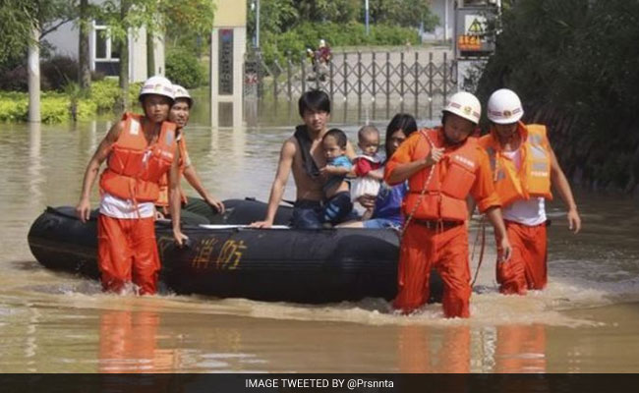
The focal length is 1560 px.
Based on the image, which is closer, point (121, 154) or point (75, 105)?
point (121, 154)

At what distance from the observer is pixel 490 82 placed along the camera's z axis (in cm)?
2812

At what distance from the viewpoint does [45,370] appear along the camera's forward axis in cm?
865

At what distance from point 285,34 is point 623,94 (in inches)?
2000

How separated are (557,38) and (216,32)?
33.9 meters

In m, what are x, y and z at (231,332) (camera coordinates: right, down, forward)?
(-0.57, 0.88, 10.10)

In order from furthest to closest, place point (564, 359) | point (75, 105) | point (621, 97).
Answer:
point (75, 105)
point (621, 97)
point (564, 359)

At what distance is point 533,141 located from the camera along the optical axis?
37.1 feet

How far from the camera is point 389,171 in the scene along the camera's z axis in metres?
10.1

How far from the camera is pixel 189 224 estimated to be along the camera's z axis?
12523 millimetres

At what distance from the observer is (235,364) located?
8.91 m

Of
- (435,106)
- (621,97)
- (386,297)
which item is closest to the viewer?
(386,297)

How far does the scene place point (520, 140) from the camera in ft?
37.2

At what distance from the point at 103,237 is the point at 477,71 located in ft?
66.0

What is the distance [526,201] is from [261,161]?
48.0 feet

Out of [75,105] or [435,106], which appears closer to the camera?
[75,105]

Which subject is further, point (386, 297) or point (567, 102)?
point (567, 102)

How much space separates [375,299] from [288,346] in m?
1.65

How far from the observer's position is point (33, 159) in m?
25.9

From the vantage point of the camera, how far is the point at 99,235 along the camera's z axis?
11.3 metres

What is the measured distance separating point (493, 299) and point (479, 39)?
805 inches

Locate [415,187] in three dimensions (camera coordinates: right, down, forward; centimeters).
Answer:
(62, -6, 1012)

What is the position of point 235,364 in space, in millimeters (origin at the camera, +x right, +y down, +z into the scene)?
(-480, 956, 8906)
